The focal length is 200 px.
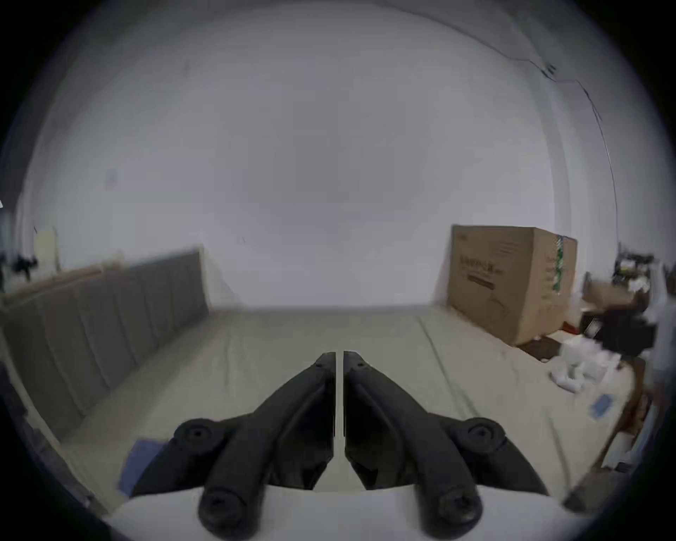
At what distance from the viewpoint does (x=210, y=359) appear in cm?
59.5

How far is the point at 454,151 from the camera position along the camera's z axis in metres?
0.99

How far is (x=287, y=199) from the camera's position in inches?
39.81

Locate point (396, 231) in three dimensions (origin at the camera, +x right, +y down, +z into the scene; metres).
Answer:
(0.324, -0.220, 1.071)

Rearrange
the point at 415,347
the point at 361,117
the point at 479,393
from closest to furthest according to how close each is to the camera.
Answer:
the point at 479,393, the point at 415,347, the point at 361,117

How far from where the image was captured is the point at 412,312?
1.09 m

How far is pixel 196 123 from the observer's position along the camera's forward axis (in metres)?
0.86

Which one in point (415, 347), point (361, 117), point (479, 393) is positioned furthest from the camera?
point (361, 117)

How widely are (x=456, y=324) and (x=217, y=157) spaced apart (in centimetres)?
164.4

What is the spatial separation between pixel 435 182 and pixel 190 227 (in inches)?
59.63

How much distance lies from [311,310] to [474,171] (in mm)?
1373

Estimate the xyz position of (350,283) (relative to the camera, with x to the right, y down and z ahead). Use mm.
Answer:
(65, 68, 1105)

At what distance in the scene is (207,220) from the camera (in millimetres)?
1002

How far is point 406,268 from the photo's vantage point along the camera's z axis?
110.8cm

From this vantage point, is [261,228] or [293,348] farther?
[261,228]

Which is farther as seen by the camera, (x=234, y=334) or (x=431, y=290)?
(x=431, y=290)

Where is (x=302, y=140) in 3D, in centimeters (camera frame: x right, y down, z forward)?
(-20.1, -73.3, 95.1)

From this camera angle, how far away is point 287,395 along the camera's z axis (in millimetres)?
69

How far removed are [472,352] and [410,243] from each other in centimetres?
66.9

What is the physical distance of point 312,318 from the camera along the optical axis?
102.5cm

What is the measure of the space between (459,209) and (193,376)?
60.75 inches

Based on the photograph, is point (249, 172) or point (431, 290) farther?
point (431, 290)

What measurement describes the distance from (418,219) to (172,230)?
154.1 centimetres
